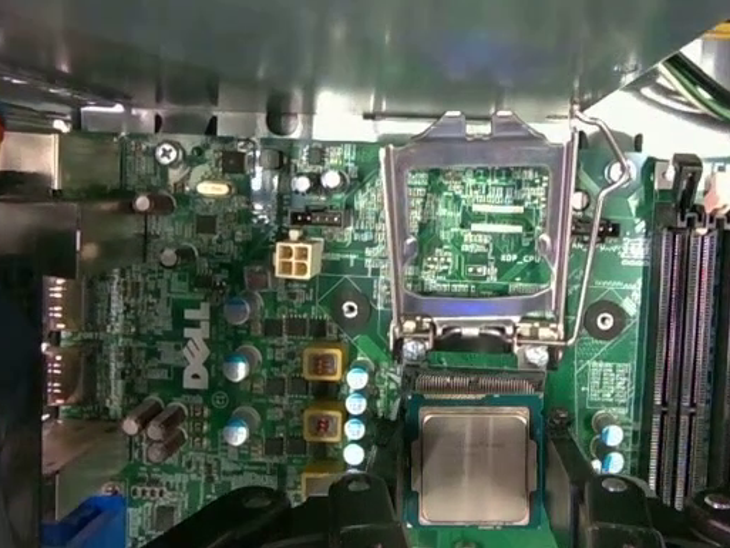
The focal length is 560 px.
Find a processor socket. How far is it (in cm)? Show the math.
Location: (473, 453)
Edge pixels: (474, 406), (474, 524)
Span in the image = 524 − 406 = 118 px
Physical span ≈ 3.3 cm
Distance from the camera = focal length × physical span / span in the image = 560 × 3.3 / 118 = 15.7 cm
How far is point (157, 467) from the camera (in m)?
0.171
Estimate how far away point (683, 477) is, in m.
0.165
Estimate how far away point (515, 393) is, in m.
0.156
